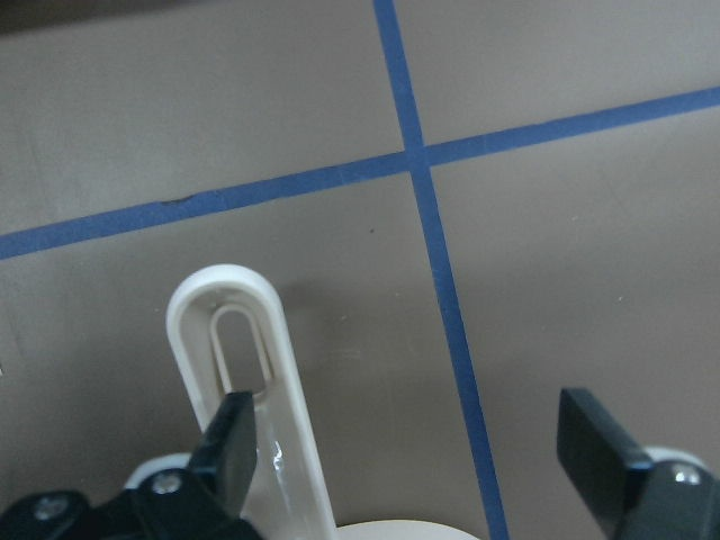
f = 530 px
What is the depth value of point (702, 59)?
26.9 cm
Quick one: depth of point (254, 370)?
23.9 cm
Please give distance of point (316, 431) from point (63, 137).
17.0 cm
Estimate the distance between the camera and point (350, 495).
24.9 cm
How long would a straight line from point (6, 86) to point (254, 370) be?
15.9 cm
Work out how far point (350, 495) is from point (702, 59).
28.2 cm
camera to point (316, 431) distance pls
24.5 cm
